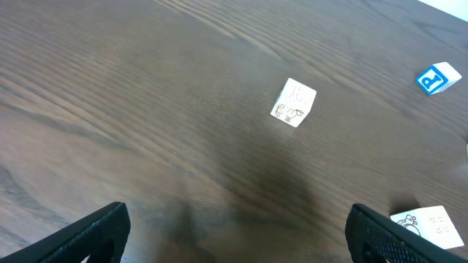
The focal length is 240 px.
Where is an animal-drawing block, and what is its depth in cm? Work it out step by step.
Location: (294, 103)
Edges: (285, 121), (303, 85)
Size in the image = √((303 - 285)² + (121 - 85)²) = 40 px
Physical size ≈ 3.9 cm
Distance from the camera = focal length · physical size / size in the image = 240 · 3.9 / 40 = 23.4 cm
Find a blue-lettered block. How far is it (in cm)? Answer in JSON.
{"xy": [438, 78], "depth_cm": 30.2}
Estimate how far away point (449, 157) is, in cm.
26.9
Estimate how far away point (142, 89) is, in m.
0.223
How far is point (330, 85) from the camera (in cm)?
28.4
